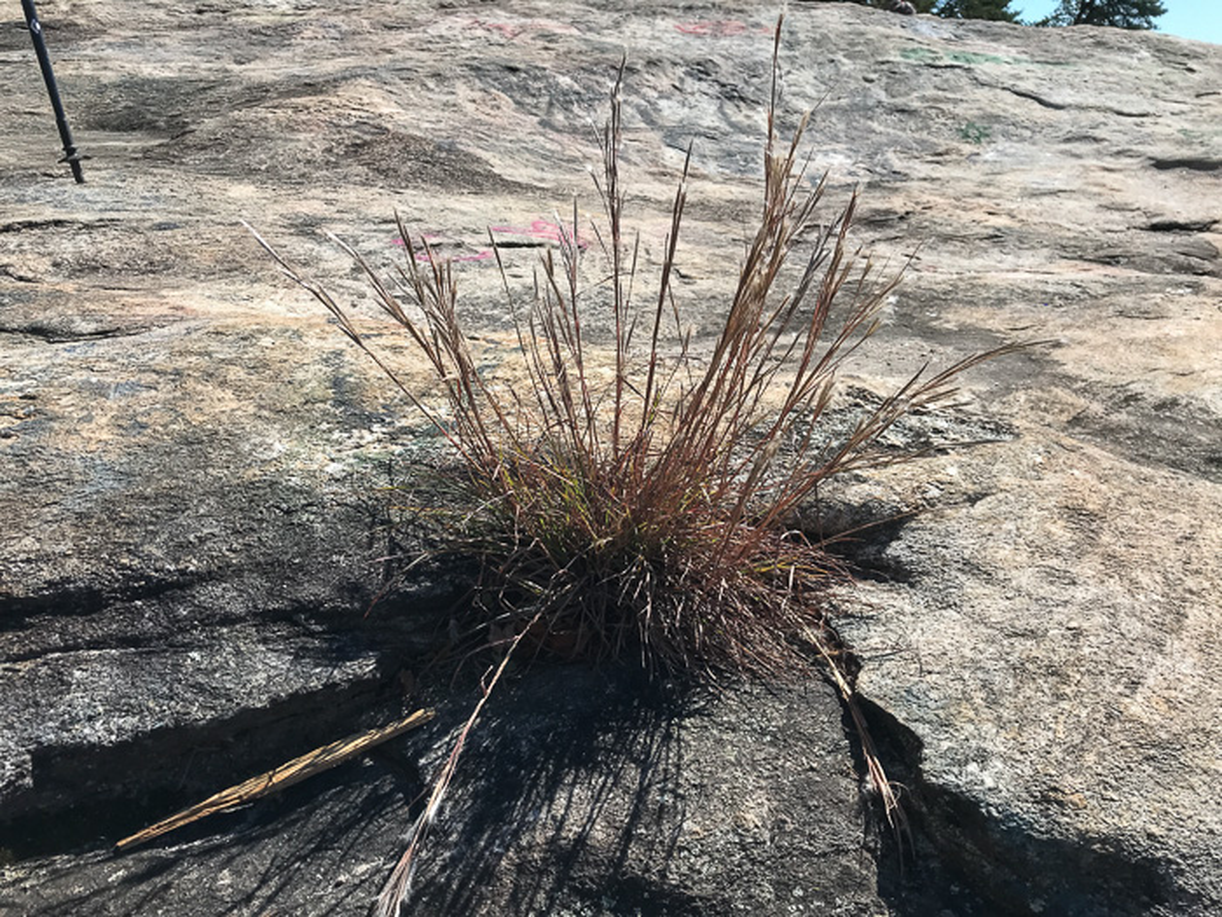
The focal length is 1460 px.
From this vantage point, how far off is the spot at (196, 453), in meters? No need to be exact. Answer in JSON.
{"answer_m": 1.6}
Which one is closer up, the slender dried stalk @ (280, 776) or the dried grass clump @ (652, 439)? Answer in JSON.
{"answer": "slender dried stalk"}
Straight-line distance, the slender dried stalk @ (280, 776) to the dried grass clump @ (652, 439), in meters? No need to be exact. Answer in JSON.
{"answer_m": 0.5}
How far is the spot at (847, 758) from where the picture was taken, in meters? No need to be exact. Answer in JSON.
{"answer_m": 1.4}
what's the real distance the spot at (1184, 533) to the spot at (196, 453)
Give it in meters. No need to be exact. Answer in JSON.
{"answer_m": 1.1}
